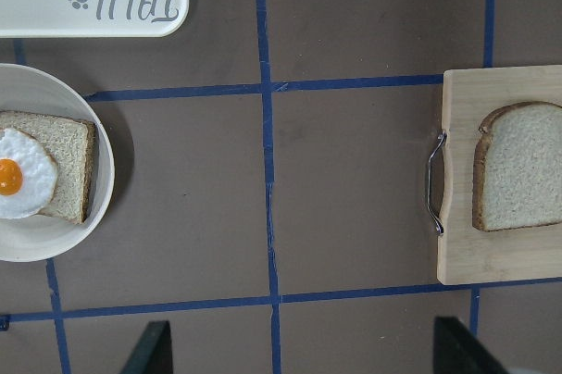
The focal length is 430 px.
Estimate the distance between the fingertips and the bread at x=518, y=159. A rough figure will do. About 39 cm from the bread at x=518, y=159.
